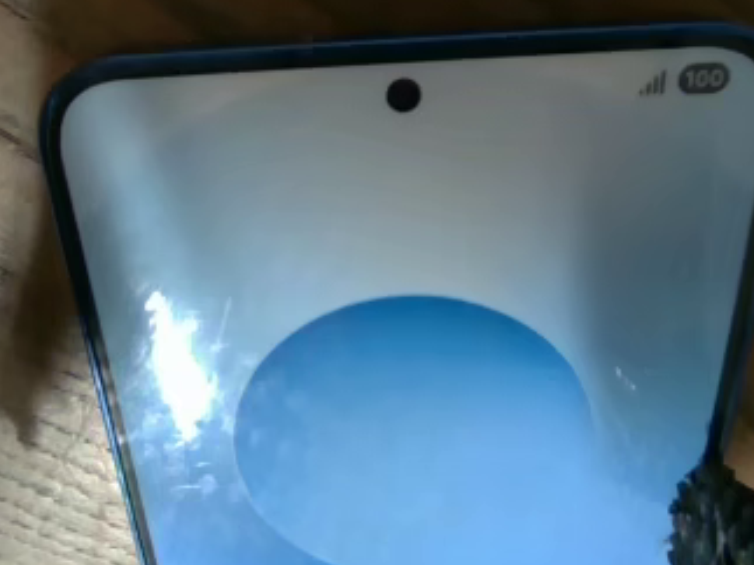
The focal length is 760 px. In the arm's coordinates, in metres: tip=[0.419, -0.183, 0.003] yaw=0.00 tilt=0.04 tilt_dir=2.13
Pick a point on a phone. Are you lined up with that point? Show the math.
Phone: at (414, 236)
Where the gripper would land: (313, 474)
Error right in the image ≈ 0.012 m
Error up in the image ≈ 0.036 m
Image right, in the arm's axes = (cos(yaw), sin(yaw)) = (cos(0.00), sin(0.00)) = (1.000, 0.000)
Image up, in the arm's axes = (-sin(yaw), cos(yaw)) = (0.000, 1.000)
Move = error right * image right + error up * image up = 0.012 * (1.000, 0.000) + 0.036 * (0.000, 1.000) = (0.012, 0.036) m
Goal = tip + move = (0.419, -0.183) + (0.012, 0.036) = (0.431, -0.147) m
Length of the move = sqrt(0.012^2 + 0.036^2) = 0.038 m
Lined up (within 0.02 m)? 0.038 >= 0.02, so no
